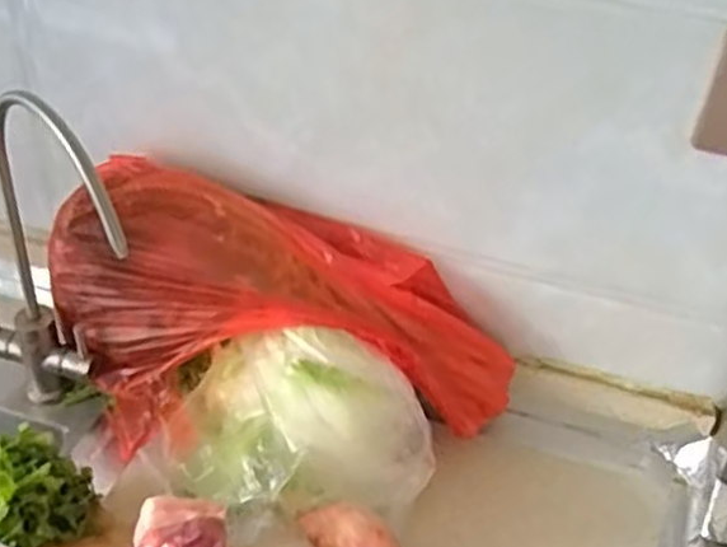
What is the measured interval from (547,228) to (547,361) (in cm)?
14.0

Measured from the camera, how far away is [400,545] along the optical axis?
67.9 centimetres

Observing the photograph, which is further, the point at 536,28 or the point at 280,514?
the point at 280,514

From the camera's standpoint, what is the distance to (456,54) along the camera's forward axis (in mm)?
637

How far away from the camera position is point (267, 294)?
727 millimetres

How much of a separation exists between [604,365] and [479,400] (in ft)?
0.374

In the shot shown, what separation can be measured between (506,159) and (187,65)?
260mm

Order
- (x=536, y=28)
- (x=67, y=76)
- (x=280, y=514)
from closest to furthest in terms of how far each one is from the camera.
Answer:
(x=536, y=28), (x=280, y=514), (x=67, y=76)

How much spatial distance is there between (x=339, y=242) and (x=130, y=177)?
0.177m

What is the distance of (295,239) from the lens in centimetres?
72.9

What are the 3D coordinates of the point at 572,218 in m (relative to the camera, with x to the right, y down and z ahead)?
(0.162, -0.043, 0.689)

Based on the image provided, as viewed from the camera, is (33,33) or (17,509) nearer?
(17,509)

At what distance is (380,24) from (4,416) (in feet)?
1.534

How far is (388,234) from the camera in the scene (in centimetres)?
74.5

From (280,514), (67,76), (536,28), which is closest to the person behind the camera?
(536,28)

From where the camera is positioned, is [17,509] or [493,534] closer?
[17,509]

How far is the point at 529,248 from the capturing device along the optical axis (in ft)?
2.348

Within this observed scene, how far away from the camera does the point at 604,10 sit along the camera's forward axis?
597mm

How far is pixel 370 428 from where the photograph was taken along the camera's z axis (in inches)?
26.40

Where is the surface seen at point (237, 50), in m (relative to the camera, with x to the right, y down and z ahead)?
(-0.096, -0.170, 0.687)

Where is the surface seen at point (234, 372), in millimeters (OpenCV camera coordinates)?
(-104, 79, 718)

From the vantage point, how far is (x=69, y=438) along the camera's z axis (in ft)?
2.495

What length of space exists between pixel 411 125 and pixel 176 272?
22.6 cm
